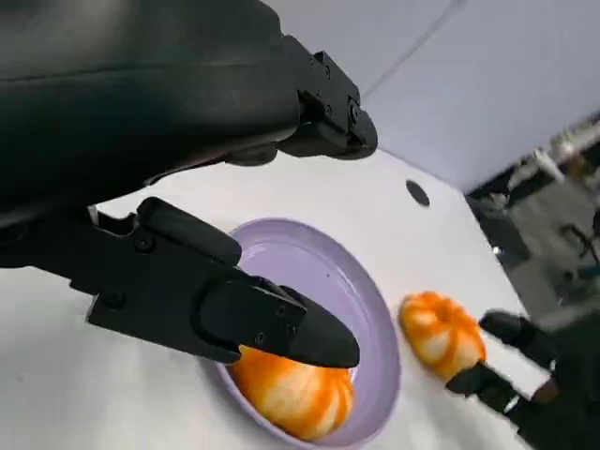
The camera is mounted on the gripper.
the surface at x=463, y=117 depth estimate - 62.1 cm
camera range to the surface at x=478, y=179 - 76.0 cm
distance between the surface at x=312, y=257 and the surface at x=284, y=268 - 4.2 cm
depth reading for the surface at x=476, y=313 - 53.3 cm
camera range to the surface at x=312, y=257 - 39.1 cm
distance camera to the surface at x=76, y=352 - 22.3 cm
